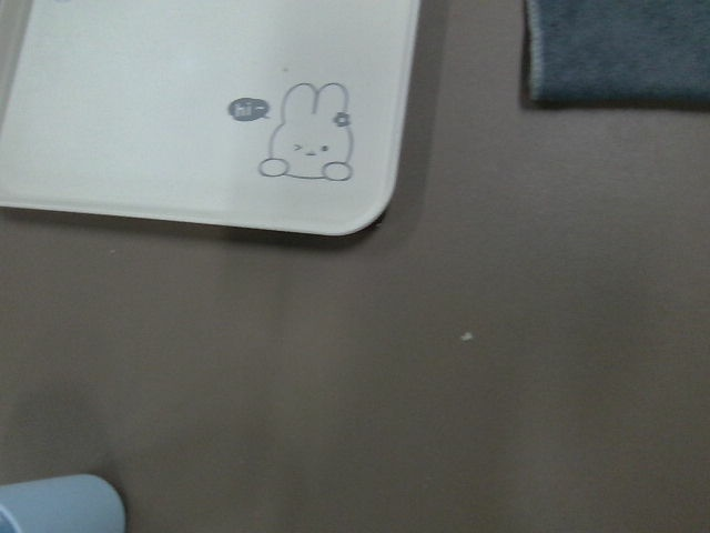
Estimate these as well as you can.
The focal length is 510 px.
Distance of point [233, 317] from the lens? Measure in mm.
316
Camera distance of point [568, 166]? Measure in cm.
29.0
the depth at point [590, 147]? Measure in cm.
29.0
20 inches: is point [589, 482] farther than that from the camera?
No.
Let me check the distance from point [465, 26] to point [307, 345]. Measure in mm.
217
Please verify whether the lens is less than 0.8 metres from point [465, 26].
Yes.
